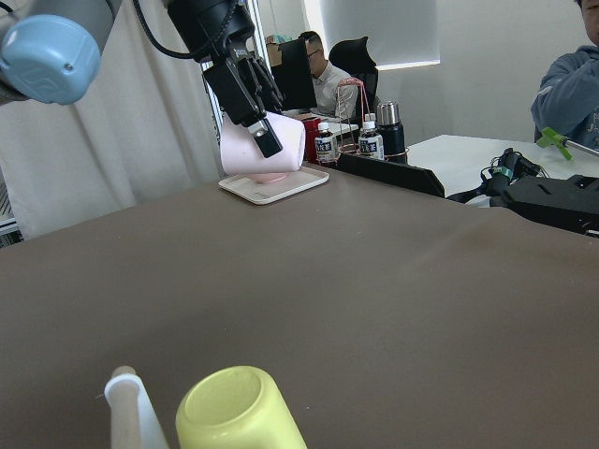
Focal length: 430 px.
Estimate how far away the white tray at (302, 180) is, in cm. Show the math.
Physical size ~ 25.8 cm
Edges: (231, 192), (327, 179)
Size in the image = sqrt((327 - 231)**2 + (192 - 179)**2) = 97 px
Depth = focal length * physical size / size in the image = 430 * 25.8 / 97 = 114.4 cm
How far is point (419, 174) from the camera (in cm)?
91.1
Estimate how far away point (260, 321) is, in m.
0.59
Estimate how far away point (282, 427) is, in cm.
23.0
